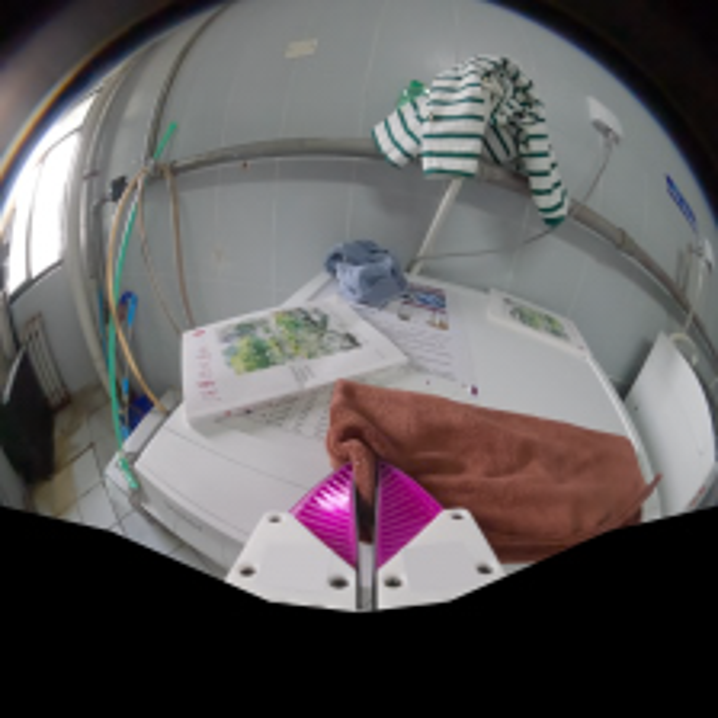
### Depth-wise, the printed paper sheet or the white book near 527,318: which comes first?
The printed paper sheet.

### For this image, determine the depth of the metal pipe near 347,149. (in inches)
Roughly 17.4 inches.

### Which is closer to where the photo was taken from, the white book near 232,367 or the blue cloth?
The white book.

